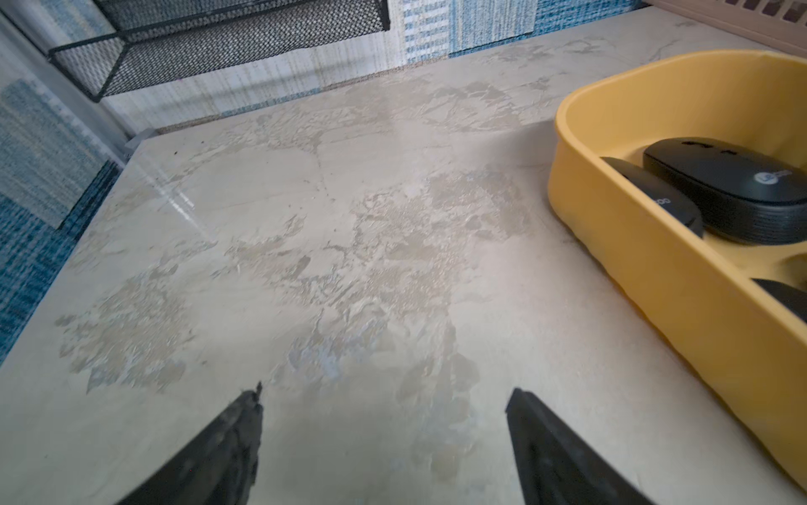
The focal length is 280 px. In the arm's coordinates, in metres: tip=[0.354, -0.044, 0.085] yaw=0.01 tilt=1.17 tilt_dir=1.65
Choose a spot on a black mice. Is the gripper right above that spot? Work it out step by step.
Black mice: at (668, 197)
Where the gripper would land: (412, 438)
Error right in the image ≈ 0.162 m
Error up in the image ≈ 0.105 m
Image right, in the arm's axes = (cos(yaw), sin(yaw)) = (cos(0.01), sin(0.01)) = (1.000, 0.010)
Image up, in the arm's axes = (-sin(yaw), cos(yaw)) = (-0.010, 1.000)
Move = error right · image right + error up · image up = 0.162 · (1.000, 0.010) + 0.105 · (-0.010, 1.000) = (0.161, 0.107) m
New position = tip + move = (0.354, -0.044) + (0.161, 0.107) = (0.515, 0.063) m
Distance to move = √(0.161² + 0.107²) = 0.193 m
Lined up (within 0.02 m)? 0.193 ≥ 0.02, so no
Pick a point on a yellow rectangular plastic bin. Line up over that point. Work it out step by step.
Yellow rectangular plastic bin: at (699, 93)
Where the gripper would land: (412, 438)
Error right in the image ≈ 0.228 m
Error up in the image ≈ 0.192 m
Image right, in the arm's axes = (cos(yaw), sin(yaw)) = (cos(0.01), sin(0.01)) = (1.000, 0.010)
Image up, in the arm's axes = (-sin(yaw), cos(yaw)) = (-0.010, 1.000)
Move = error right · image right + error up · image up = 0.228 · (1.000, 0.010) + 0.192 · (-0.010, 1.000) = (0.226, 0.194) m
New position = tip + move = (0.354, -0.044) + (0.226, 0.194) = (0.580, 0.150) m
Distance to move = √(0.226² + 0.194²) = 0.298 m
Lined up already (within 0.02 m)? 0.298 ≥ 0.02, so no
